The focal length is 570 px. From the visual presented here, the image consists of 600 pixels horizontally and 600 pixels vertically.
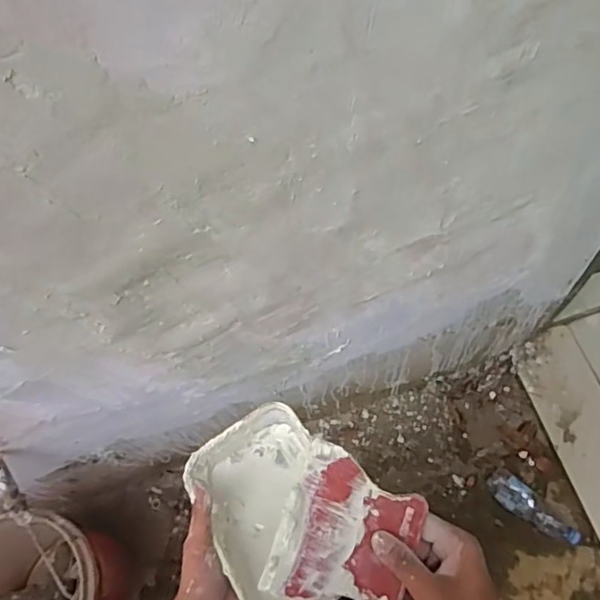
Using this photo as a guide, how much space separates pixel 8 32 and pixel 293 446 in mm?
424

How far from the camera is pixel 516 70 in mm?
570

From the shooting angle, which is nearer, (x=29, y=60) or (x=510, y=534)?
(x=29, y=60)

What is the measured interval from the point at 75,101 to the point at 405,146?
1.143 feet

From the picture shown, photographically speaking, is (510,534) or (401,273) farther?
(510,534)

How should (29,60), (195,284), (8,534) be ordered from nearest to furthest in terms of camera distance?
(29,60) → (195,284) → (8,534)

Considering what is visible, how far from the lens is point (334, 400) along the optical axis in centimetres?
146.9

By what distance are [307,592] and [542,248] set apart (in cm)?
81.2

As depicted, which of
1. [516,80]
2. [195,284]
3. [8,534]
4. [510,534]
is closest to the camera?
[516,80]

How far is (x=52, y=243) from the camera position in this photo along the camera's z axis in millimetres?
599

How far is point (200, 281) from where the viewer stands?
0.77m

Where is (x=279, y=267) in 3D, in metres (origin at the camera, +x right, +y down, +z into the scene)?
(-0.028, -0.047, 0.795)

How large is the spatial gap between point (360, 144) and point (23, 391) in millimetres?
652

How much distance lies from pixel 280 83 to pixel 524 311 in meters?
1.02

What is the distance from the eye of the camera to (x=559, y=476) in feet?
4.98

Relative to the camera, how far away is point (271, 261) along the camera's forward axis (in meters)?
0.77

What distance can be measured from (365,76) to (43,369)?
24.53 inches

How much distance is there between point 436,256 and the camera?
0.91 m

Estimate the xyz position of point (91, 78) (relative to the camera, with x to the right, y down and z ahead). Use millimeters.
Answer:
(-161, -172, 436)

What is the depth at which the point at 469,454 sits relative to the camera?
5.161ft

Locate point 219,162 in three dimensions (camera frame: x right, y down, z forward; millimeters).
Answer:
(-80, -138, 563)

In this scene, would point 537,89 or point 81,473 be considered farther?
point 81,473

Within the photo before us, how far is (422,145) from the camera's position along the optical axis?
2.086 feet
